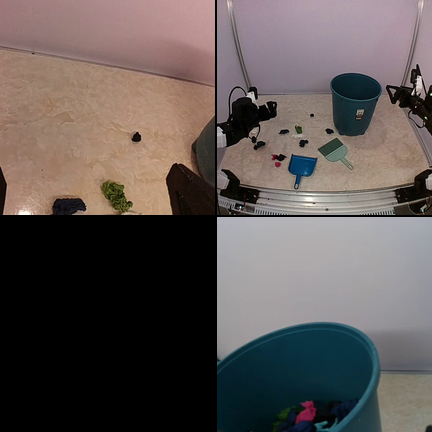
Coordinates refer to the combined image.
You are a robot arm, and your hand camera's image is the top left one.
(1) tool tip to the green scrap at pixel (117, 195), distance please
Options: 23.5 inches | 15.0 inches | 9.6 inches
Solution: 9.6 inches
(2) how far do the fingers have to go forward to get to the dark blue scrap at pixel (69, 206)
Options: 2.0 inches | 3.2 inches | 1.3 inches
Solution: 3.2 inches
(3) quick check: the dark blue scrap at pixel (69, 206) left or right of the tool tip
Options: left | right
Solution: left
